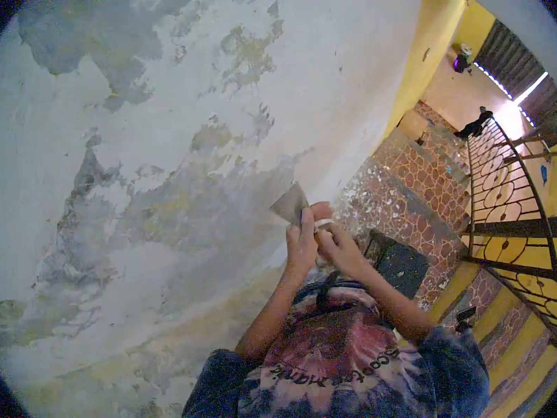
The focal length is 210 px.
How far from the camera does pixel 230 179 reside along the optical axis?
10.95 inches

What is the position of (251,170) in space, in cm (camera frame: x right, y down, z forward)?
(-3.9, -5.6, 30.7)

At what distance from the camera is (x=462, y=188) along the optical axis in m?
1.52

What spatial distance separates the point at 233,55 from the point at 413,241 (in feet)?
4.80

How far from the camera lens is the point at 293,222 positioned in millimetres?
358

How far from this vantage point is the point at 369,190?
1337 mm

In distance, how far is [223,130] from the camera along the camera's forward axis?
202 millimetres

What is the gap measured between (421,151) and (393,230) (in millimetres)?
1034

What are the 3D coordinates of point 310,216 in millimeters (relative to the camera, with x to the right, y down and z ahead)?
(53, 13, 358)

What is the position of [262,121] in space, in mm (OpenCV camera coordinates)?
(-19, -106, 244)

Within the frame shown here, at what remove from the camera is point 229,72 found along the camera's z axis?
0.491ft

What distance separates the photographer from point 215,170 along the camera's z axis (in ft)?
0.78

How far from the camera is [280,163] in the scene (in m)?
0.37

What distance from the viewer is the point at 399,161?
58.84 inches
